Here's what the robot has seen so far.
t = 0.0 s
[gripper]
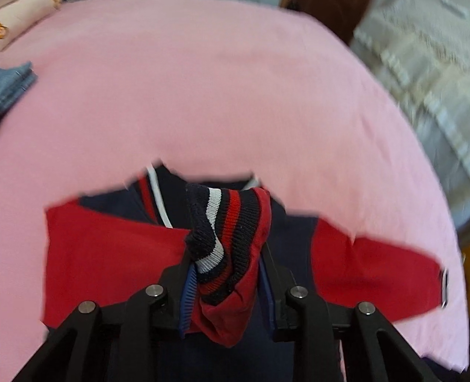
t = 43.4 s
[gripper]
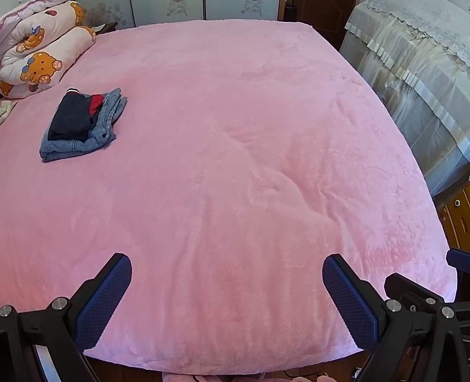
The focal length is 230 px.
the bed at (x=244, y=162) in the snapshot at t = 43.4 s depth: 52 cm
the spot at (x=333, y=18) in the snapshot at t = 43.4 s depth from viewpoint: 207 cm
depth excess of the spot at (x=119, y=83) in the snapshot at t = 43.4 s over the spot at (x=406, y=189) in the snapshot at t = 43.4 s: 24 cm
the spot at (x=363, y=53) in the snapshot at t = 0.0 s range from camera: 120 cm
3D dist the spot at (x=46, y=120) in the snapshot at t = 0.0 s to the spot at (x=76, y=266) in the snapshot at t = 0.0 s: 21 cm
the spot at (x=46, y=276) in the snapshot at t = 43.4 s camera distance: 34 cm
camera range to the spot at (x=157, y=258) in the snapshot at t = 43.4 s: 39 cm
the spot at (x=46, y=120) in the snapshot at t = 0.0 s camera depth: 21 cm
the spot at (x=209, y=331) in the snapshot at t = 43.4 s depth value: 33 cm
